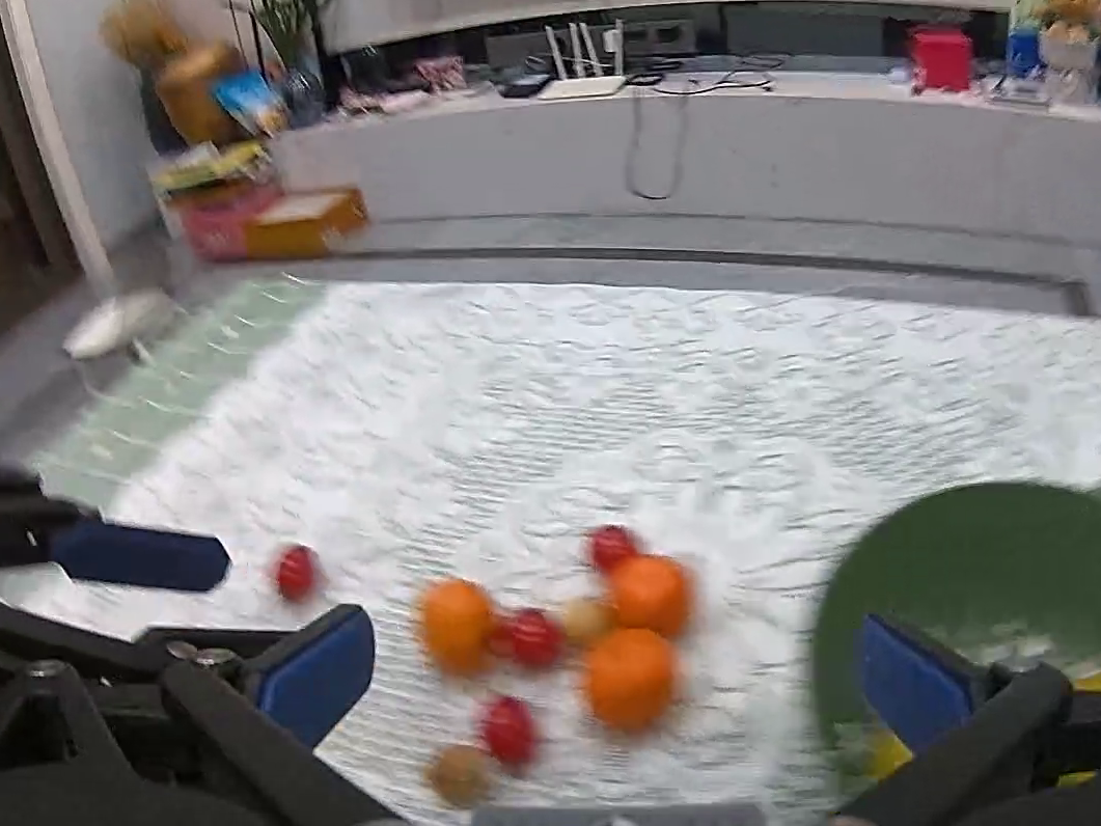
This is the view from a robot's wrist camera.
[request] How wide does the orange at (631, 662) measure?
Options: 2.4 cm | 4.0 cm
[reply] 4.0 cm
